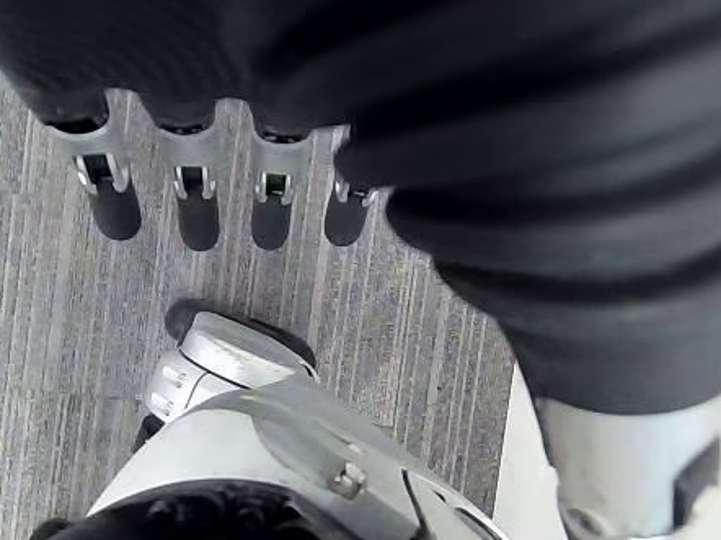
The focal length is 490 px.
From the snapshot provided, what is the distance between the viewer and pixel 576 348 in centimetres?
7.3

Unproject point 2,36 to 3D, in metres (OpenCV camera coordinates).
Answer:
(-0.048, -0.031, 0.064)

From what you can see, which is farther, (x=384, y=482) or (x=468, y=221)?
(x=384, y=482)

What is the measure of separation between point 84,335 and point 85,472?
0.513 feet

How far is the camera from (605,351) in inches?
2.89

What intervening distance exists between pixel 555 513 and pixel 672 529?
573 mm

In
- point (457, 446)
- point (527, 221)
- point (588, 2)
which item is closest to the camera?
point (588, 2)

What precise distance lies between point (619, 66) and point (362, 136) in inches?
1.17

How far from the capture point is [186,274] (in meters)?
0.56

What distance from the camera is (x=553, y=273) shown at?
2.57 inches

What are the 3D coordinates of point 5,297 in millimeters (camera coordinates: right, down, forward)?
(-388, 30, 512)

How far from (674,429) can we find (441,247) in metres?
0.05

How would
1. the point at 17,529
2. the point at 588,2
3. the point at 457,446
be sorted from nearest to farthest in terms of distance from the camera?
the point at 588,2
the point at 17,529
the point at 457,446

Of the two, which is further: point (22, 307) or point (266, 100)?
point (22, 307)

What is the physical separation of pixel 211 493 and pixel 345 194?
140mm

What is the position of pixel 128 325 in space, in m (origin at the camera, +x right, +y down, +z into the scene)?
(-0.266, 0.063, 0.544)

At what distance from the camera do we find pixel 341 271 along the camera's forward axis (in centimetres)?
61.5

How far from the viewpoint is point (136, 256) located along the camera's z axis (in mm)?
550

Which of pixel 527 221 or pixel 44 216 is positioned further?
pixel 44 216

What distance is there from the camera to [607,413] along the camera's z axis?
0.08m

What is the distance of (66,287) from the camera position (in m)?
0.53

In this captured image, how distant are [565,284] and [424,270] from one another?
586mm

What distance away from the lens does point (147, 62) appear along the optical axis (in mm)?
68
